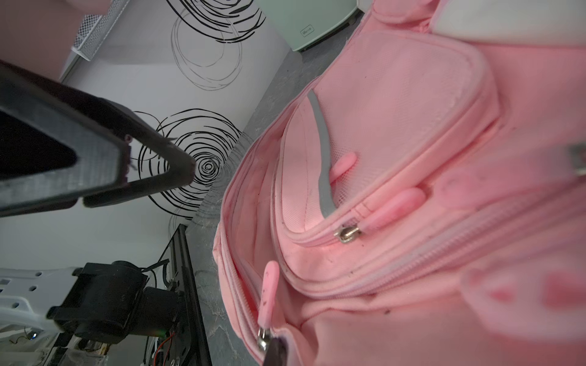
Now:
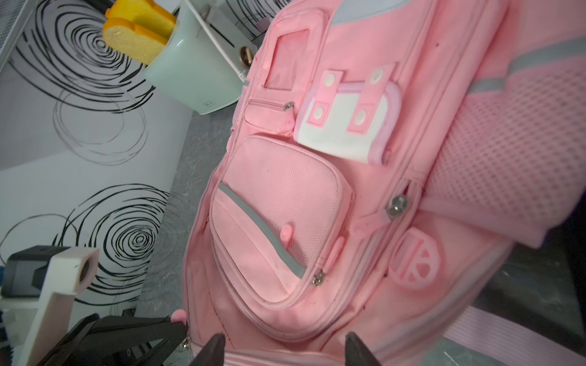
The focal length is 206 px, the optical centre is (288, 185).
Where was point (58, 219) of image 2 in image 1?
[154, 121]
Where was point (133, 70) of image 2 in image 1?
[243, 5]
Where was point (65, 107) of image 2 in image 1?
[182, 24]
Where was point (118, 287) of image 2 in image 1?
[181, 201]
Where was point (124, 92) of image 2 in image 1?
[231, 24]
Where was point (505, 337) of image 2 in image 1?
out of view
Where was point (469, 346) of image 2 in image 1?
out of view
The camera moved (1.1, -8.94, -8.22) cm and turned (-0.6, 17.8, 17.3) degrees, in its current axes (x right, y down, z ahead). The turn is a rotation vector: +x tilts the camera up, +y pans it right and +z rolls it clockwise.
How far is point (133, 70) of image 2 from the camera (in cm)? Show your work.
Same point in image 1: (243, 5)
Lens distortion: small, but non-square pixels can throw off triangulation
Depth ≈ 53.3 cm
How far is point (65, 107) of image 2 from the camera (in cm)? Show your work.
Same point in image 1: (182, 24)
Lens distortion: small, but non-square pixels can throw off triangulation
Depth ≈ 44.3 cm
